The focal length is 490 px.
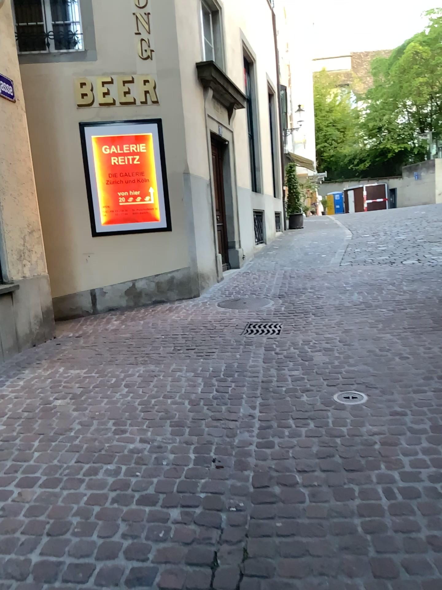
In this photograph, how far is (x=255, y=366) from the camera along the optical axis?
12.6ft

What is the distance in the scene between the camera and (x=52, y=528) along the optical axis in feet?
6.38

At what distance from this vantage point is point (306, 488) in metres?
2.14

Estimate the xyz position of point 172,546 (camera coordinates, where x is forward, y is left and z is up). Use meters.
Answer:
(1.84, 0.18, -0.97)

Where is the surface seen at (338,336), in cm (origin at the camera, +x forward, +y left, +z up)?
(433, -105, -42)

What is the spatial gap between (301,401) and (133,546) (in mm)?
1516

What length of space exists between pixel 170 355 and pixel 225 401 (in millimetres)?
1168

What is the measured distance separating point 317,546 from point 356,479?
46cm

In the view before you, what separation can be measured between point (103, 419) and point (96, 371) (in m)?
0.96

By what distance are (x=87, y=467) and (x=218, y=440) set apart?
0.69 m

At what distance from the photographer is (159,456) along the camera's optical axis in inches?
97.4

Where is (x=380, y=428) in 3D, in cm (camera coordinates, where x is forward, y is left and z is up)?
(261, -85, -74)

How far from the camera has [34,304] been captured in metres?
4.79

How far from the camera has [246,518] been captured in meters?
1.99

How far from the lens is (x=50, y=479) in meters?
2.28

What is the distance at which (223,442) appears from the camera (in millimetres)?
2611

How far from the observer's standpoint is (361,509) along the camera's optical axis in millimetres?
1964

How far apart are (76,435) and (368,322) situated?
2.92 m
